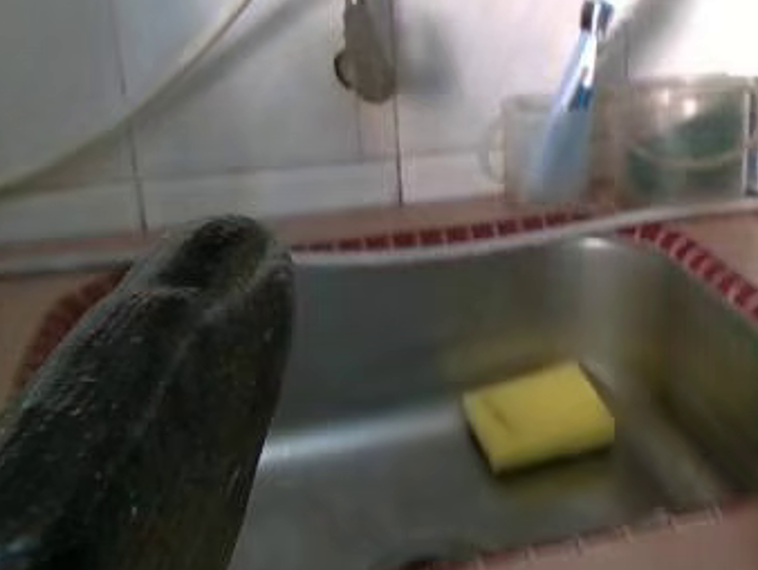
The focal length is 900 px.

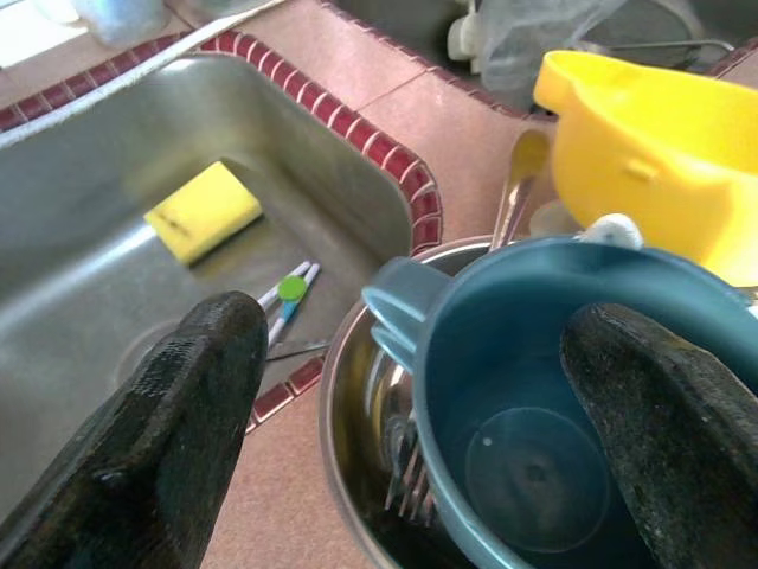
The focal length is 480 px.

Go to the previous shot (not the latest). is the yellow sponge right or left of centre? Right.
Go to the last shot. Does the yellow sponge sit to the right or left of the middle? Left.
